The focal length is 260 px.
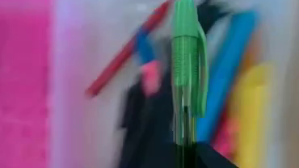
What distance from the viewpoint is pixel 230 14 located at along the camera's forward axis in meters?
0.155

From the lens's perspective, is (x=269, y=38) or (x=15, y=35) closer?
(x=269, y=38)

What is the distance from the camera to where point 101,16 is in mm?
192

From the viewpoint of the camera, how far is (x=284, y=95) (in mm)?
164

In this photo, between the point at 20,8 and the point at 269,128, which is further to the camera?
the point at 20,8

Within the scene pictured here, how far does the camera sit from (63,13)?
0.175 meters

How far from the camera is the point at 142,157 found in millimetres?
154

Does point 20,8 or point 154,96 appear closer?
point 154,96

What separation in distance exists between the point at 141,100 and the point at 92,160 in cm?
6.1

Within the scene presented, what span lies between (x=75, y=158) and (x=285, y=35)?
0.167 m

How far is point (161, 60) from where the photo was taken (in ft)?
0.547

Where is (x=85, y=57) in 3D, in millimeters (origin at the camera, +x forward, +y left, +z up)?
(190, 45, 18)

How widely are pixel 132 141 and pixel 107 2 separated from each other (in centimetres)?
9.8

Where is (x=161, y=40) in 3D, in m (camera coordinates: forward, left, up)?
(0.170, -0.008, 0.027)

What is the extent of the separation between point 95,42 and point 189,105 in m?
0.120

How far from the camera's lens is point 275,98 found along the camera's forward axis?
0.544ft

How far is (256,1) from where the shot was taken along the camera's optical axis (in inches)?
6.80
